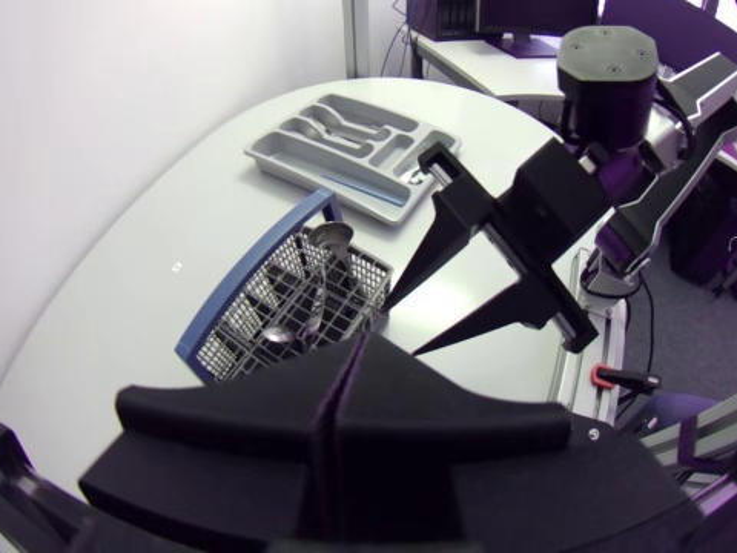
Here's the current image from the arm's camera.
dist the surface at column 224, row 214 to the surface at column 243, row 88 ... 0.482 m
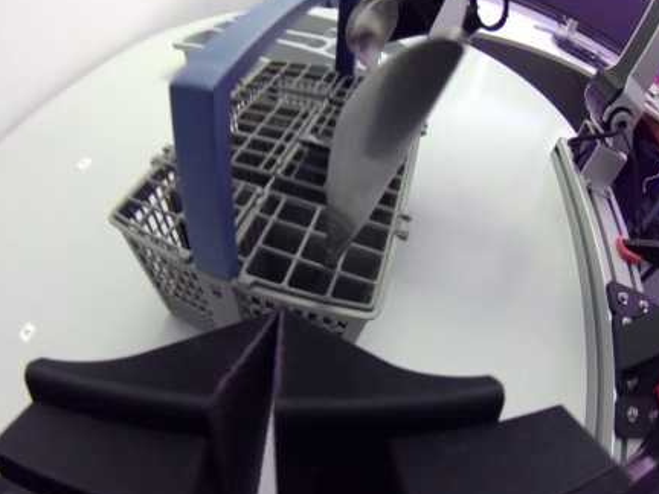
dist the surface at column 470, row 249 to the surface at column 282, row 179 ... 0.224 m
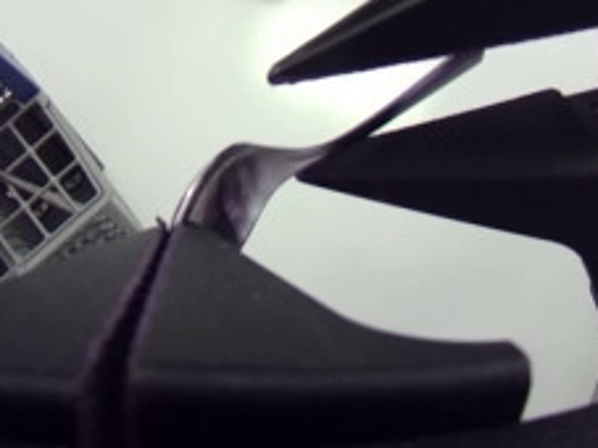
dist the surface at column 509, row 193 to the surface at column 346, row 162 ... 0.039 m
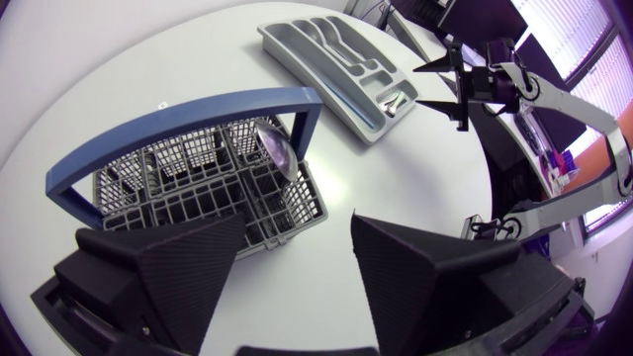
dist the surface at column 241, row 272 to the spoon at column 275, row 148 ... 0.213 m
